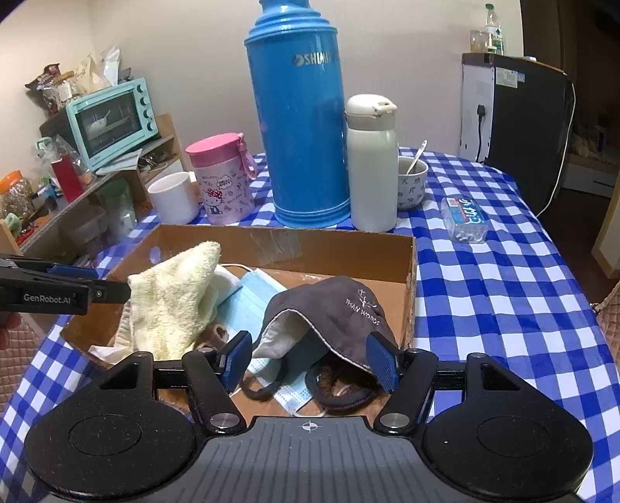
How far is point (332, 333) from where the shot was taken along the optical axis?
0.200m

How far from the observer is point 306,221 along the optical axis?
426 mm

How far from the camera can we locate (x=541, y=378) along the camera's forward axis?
0.195m

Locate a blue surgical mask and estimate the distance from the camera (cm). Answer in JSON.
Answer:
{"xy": [248, 298], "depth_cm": 32.4}

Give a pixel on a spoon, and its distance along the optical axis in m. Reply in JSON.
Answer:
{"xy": [417, 156], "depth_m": 0.434}

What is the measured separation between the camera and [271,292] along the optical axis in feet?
1.071

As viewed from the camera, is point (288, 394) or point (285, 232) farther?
point (285, 232)

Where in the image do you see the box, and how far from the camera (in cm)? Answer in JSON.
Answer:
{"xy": [310, 244], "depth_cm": 31.9}

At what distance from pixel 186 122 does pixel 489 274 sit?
1.283m

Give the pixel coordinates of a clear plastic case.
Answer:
(465, 221)

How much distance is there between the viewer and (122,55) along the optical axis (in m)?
0.861

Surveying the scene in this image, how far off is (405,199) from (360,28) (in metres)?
0.808

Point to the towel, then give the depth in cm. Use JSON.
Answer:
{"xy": [174, 294], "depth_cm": 23.4}

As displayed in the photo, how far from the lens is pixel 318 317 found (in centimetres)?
20.0

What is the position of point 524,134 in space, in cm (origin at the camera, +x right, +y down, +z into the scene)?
(62.0, -38.4, 59.8)

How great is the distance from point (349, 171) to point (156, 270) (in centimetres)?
26.7

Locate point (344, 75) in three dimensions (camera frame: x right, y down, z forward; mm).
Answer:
(130, -703, 883)

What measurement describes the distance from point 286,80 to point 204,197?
23.6cm

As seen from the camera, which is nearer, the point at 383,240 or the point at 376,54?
the point at 383,240

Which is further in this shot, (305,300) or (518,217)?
(518,217)

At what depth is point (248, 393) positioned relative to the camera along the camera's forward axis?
0.231 meters

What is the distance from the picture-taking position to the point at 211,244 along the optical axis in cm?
28.1

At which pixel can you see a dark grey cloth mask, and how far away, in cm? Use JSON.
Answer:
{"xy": [333, 306], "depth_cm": 21.7}
